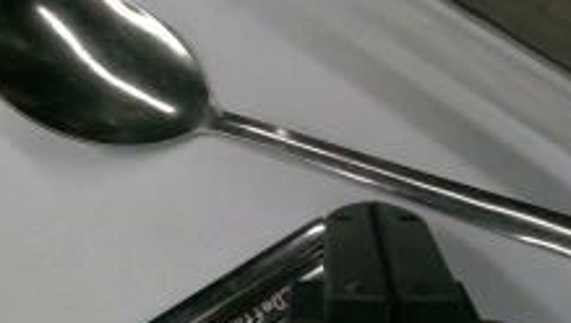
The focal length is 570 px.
How far does the metal spoon located at (89, 63) lie from the point of view of this shot?
1) 0.123 m
2) 0.176 m
3) 0.086 m
=> 1
How far does the surface at (543, 121) lie from the point of view of this shot?
1) 0.117 m
2) 0.235 m
3) 0.472 m
=> 1
How far does the surface at (288, 84) lie from the point of view of this shot?
1) 0.214 m
2) 0.129 m
=> 2
